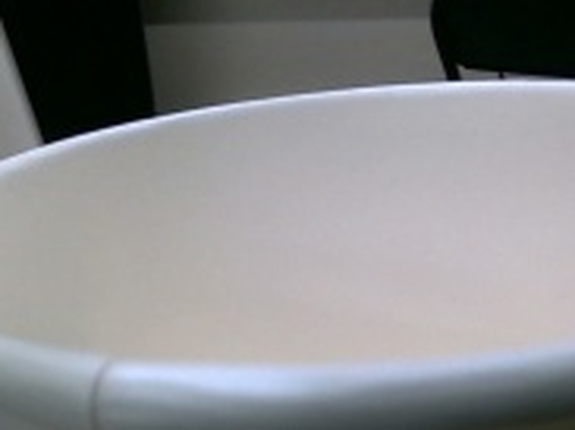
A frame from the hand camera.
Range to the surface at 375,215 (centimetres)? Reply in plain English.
Looking through the camera, the surface at 375,215 is about 13.1 centimetres away.
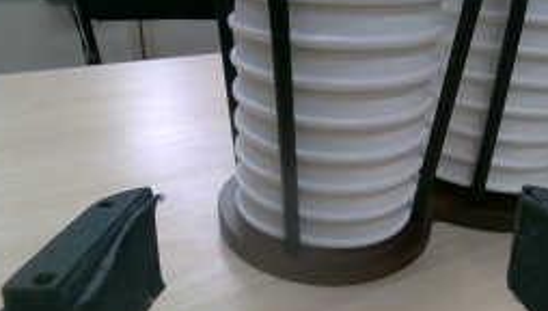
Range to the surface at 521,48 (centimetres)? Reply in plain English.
Looking through the camera, the surface at 521,48 is about 20.3 centimetres away.
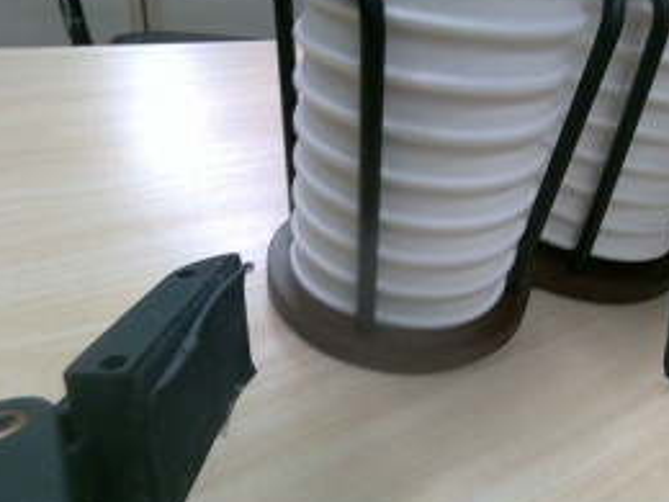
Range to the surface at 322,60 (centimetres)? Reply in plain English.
Looking through the camera, the surface at 322,60 is about 15.3 centimetres away.
